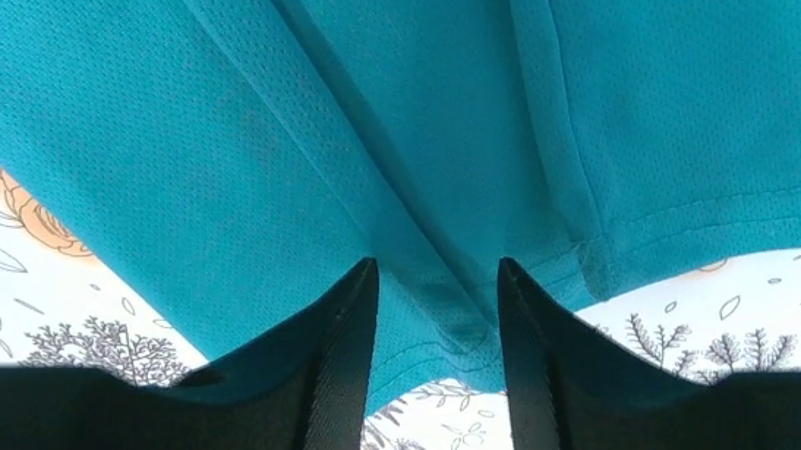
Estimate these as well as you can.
How far is the teal cloth @ 274,56 from the end effector fingertips?
About 2.5 inches.

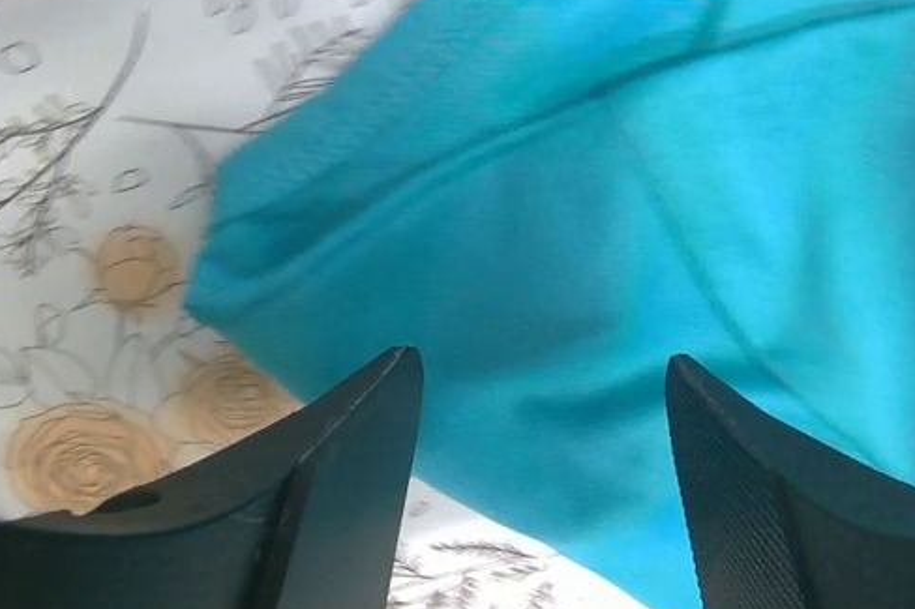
How far is the teal cloth @ 780,102 from the end effector fingertips?
About 3.2 inches.

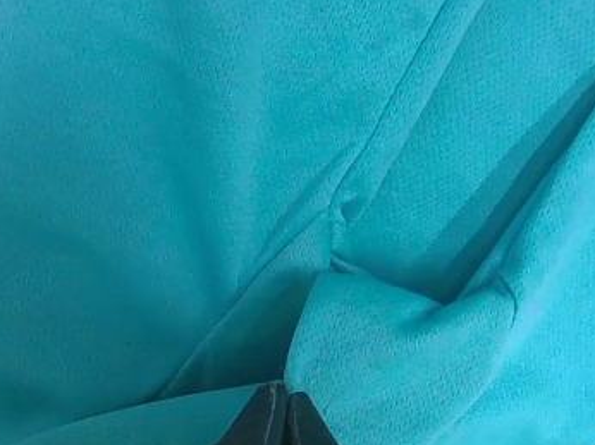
How far is the teal cloth @ 449,167 from the end effector fingertips?
About 3.0 inches.

